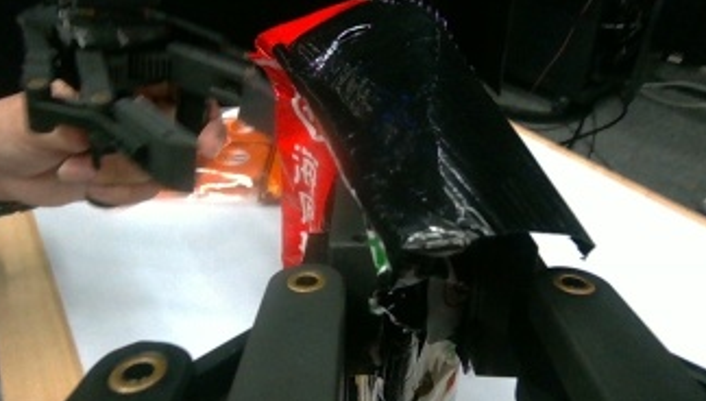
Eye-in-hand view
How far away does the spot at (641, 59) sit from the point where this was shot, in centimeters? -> 155.1cm.
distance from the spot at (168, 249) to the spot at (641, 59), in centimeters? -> 167.1cm.
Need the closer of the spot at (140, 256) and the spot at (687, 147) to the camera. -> The spot at (140, 256).
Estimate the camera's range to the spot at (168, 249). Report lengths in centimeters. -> 45.5cm.
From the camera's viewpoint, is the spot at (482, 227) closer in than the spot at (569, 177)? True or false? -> True.
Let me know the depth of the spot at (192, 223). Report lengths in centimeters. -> 48.1cm.
